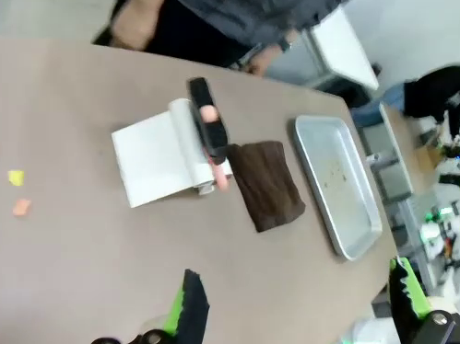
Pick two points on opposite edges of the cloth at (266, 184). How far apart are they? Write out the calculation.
Real size ≈ 16.3 cm
Edges: (251, 143), (282, 225)
Size in pixels = sqrt((282 - 251)^2 + (225 - 143)^2) = 88 px
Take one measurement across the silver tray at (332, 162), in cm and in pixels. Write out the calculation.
Real size ≈ 37.8 cm
Edges: (314, 115), (365, 251)
Size in pixels = sqrt((365 - 314)^2 + (251 - 115)^2) = 145 px
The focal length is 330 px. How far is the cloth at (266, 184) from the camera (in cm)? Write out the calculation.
Distance from the camera = focal length * real size / size in pixels = 330 * 16.3 / 88 = 61.1 cm
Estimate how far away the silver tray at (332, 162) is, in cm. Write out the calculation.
Distance from the camera = focal length * real size / size in pixels = 330 * 37.8 / 145 = 86.0 cm
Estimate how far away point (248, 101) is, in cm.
67.6
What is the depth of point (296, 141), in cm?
76.6
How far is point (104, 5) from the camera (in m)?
1.460
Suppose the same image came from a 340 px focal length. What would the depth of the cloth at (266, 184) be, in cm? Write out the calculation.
Distance from the camera = focal length * real size / size in pixels = 340 * 16.3 / 88 = 63.0 cm
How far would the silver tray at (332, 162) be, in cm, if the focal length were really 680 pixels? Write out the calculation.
Distance from the camera = focal length * real size / size in pixels = 680 * 37.8 / 145 = 177.3 cm
